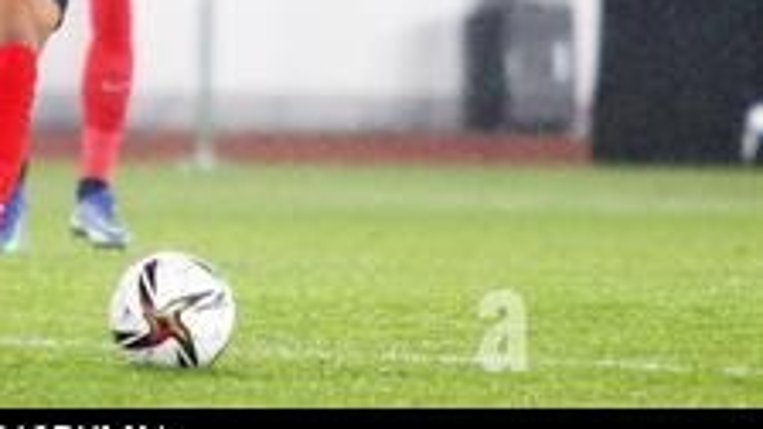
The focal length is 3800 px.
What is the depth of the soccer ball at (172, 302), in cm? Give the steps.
Opposite edges: (107, 309), (237, 309)
Physical size ≈ 30.8 cm
Size in the image = 237 - 107 = 130 px
Distance = focal length * physical size / size in the image = 3800 * 30.8 / 130 = 900.3 cm
